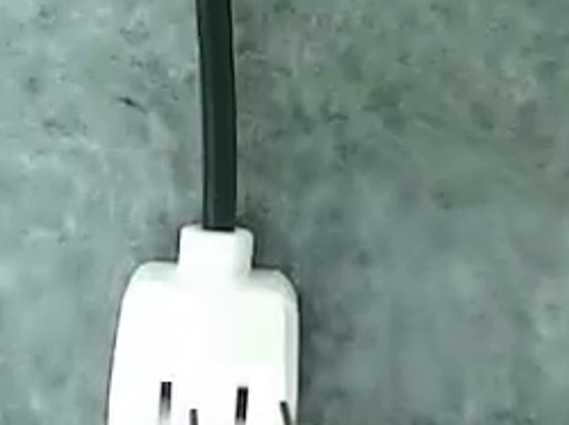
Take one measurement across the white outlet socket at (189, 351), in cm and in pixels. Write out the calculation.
Actual size ~ 2.9 cm
Edges: (114, 348), (296, 357)
Size in the image = sqrt((296 - 114)**2 + (357 - 348)**2) = 182 px
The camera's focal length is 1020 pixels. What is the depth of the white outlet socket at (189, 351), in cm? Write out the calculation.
Depth = focal length * actual size / size in the image = 1020 * 2.9 / 182 = 16.3 cm
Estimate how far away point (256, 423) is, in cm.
16.4
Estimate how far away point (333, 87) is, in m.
0.171
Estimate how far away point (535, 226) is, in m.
0.179
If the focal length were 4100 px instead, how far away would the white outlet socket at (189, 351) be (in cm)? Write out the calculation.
Depth = focal length * actual size / size in the image = 4100 * 2.9 / 182 = 65.3 cm
